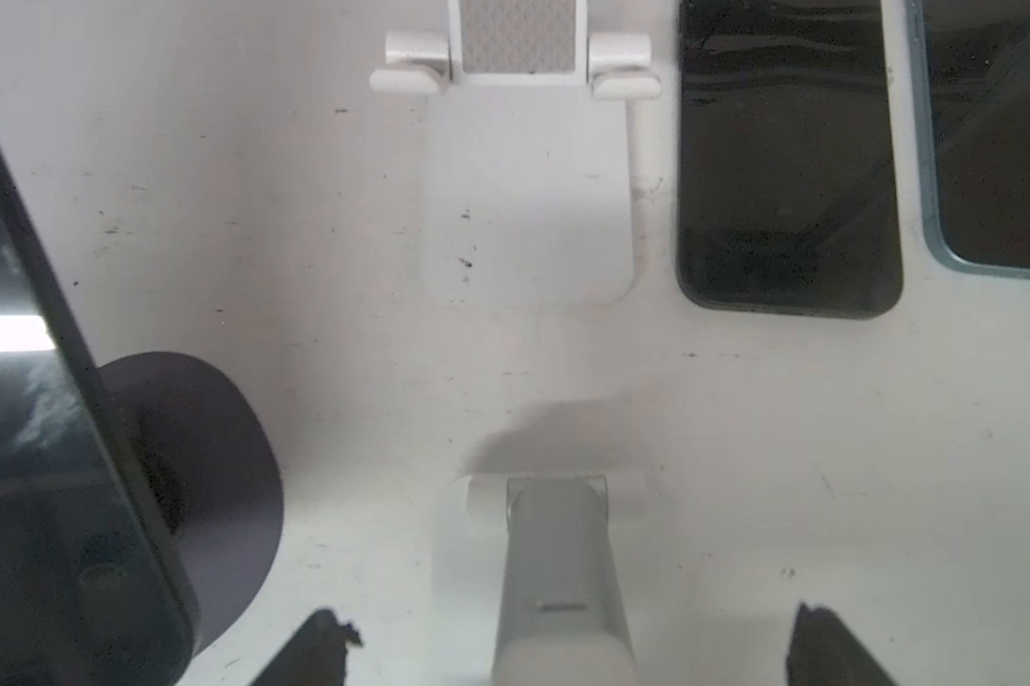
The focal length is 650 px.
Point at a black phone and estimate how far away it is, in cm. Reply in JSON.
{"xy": [786, 194], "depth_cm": 21.3}
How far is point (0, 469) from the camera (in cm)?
11.0
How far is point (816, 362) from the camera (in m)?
0.203
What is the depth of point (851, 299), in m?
0.204
